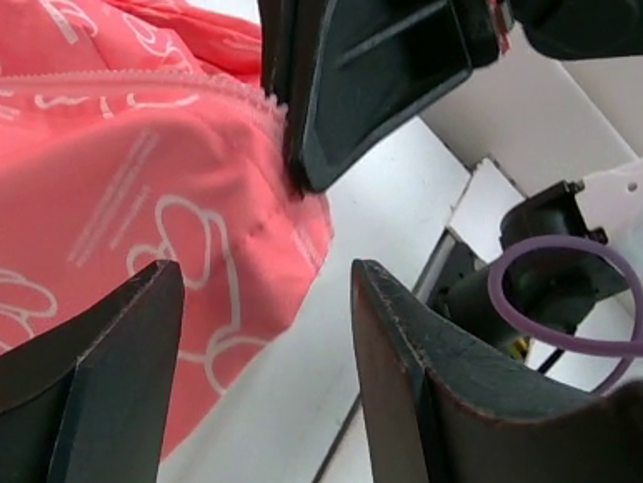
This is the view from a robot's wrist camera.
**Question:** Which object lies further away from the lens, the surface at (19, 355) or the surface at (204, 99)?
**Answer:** the surface at (204, 99)

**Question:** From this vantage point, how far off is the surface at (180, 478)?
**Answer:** about 12.8 inches

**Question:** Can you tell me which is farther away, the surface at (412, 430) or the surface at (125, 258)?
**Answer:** the surface at (125, 258)

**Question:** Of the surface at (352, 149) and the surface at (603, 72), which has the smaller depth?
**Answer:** the surface at (352, 149)

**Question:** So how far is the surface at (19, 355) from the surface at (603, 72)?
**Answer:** about 28.9 inches

